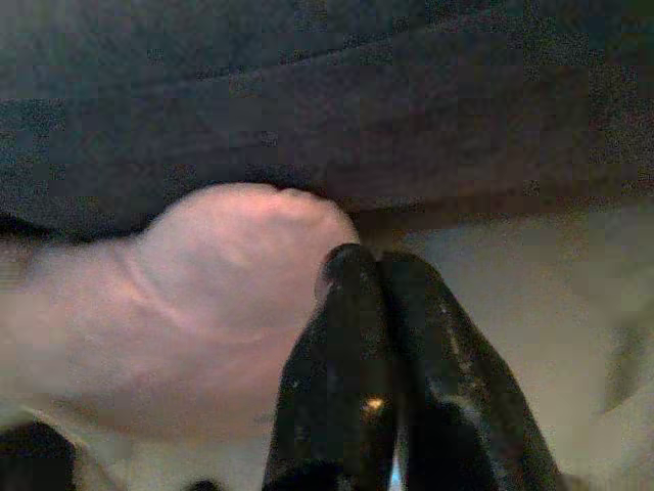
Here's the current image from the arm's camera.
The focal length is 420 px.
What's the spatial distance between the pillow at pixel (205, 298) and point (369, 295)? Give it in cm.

21.7 centimeters

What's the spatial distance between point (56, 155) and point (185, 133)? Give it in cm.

8.4 centimeters

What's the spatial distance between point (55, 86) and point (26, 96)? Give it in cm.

1.9 centimeters

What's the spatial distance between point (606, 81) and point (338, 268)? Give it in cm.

21.1 centimeters

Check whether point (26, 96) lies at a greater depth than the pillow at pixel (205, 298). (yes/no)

no

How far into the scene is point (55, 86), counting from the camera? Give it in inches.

8.2 inches

